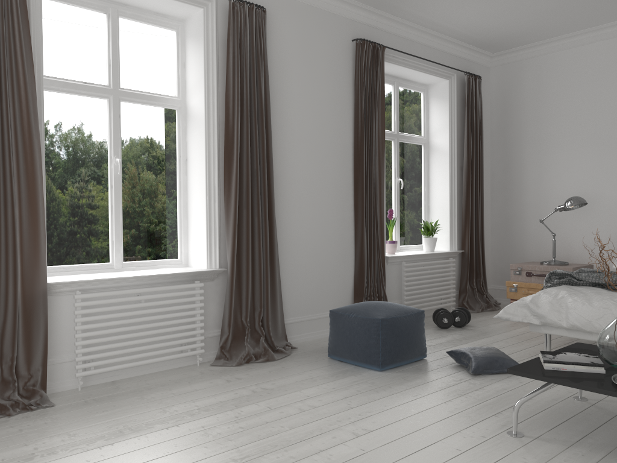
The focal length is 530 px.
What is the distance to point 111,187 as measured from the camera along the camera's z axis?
383 centimetres

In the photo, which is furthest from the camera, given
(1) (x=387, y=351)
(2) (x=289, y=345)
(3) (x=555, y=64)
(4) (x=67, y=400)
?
(3) (x=555, y=64)

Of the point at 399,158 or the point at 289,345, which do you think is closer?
the point at 289,345

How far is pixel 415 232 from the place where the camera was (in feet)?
20.3

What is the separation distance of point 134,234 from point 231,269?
0.77 m

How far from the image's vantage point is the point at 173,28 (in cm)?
413

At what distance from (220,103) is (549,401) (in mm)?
2965

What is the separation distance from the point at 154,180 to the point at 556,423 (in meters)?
3.09

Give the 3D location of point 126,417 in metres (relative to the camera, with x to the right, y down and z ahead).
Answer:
(-0.96, 0.98, 2.82)

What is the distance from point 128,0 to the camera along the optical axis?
380 cm

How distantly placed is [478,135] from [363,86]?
1923mm

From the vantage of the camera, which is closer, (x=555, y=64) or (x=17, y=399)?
(x=17, y=399)

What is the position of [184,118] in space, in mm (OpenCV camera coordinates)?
(-974, -884, 4181)

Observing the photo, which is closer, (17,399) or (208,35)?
(17,399)

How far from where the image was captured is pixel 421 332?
3.83 metres

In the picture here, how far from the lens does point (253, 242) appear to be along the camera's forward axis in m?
4.09

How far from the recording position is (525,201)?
626 cm

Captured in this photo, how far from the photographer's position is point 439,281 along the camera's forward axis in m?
5.90

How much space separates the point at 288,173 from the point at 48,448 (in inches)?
107

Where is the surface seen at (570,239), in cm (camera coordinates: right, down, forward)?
(289, 8, 589)

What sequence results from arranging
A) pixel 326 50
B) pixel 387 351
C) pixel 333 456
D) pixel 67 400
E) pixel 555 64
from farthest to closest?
1. pixel 555 64
2. pixel 326 50
3. pixel 387 351
4. pixel 67 400
5. pixel 333 456

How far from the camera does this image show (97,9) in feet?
12.3

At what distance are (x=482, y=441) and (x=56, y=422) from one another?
6.97 ft
